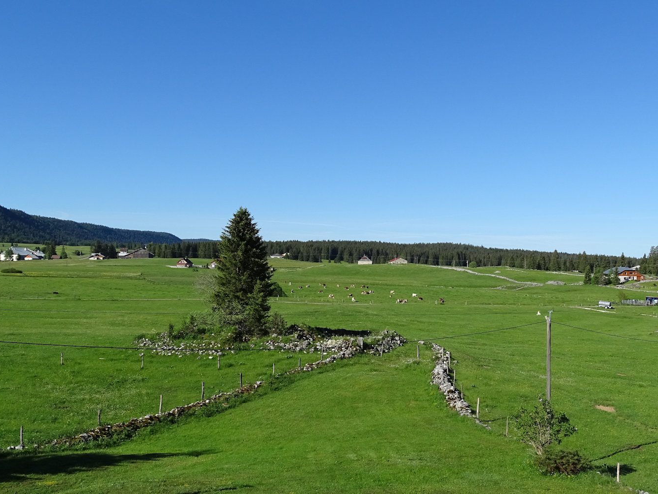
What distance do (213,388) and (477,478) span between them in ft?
72.7

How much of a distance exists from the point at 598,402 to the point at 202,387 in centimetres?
2686

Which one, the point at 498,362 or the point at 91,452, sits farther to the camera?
the point at 498,362

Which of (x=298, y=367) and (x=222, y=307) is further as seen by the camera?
(x=222, y=307)

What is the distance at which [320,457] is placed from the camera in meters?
22.5

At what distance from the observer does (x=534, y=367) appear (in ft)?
143

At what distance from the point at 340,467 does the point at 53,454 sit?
45.7ft

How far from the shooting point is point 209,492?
58.2ft

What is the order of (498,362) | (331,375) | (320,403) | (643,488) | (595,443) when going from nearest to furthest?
(643,488), (595,443), (320,403), (331,375), (498,362)

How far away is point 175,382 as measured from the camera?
125 feet

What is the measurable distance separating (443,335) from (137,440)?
4340 centimetres

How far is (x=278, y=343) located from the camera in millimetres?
47019

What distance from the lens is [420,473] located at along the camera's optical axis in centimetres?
1990

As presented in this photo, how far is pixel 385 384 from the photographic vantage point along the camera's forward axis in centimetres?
3492

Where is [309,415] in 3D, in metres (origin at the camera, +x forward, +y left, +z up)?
(29.51, 1.12, -10.12)

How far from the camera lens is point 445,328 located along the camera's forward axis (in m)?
68.8

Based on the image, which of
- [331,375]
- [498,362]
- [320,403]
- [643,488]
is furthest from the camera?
[498,362]

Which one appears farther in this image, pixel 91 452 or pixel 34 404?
pixel 34 404

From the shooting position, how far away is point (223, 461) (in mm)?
22280

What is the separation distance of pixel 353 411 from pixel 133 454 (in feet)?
40.1

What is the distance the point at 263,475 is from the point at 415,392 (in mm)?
15555

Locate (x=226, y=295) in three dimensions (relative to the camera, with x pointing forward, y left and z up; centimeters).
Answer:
(5332, 1089, -527)

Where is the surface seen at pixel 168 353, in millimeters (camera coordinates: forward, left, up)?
(46228, 14799, -9923)
